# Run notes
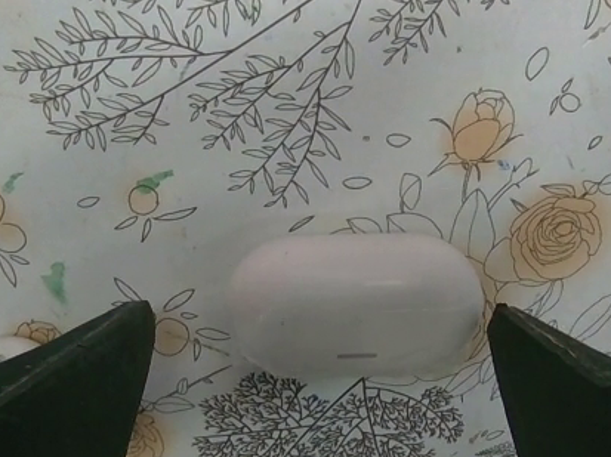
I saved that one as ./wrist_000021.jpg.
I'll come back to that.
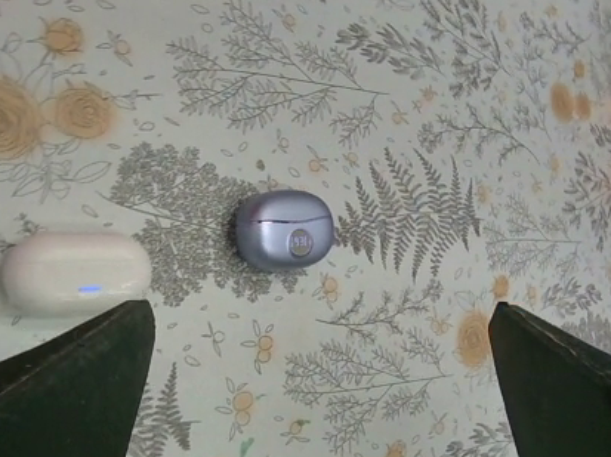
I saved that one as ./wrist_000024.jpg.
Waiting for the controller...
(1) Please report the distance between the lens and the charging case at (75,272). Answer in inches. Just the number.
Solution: 10.6
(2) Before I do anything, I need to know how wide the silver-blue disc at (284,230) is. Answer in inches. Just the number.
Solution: 1.7
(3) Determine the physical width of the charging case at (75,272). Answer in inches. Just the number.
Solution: 1.5
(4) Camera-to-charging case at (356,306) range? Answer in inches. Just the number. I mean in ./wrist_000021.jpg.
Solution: 5.7
